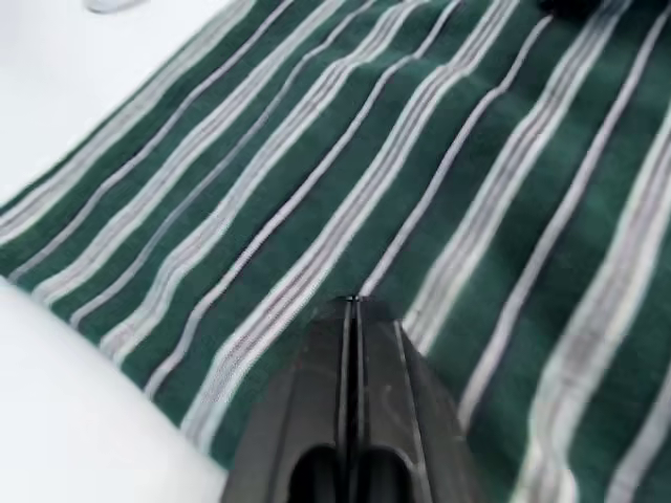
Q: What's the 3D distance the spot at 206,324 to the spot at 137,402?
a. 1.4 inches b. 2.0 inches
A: a
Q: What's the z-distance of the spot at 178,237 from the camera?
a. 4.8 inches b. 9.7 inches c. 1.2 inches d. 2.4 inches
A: a
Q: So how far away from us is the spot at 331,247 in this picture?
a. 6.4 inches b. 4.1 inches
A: b
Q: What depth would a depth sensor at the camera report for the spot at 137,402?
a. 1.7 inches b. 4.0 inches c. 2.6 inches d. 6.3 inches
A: b
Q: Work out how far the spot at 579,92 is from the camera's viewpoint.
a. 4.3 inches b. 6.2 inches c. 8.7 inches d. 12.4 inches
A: a
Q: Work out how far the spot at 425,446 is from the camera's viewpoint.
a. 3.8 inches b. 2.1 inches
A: b
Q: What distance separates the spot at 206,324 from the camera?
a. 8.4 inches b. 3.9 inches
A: b
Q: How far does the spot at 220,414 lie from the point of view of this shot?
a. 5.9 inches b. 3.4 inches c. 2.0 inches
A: b
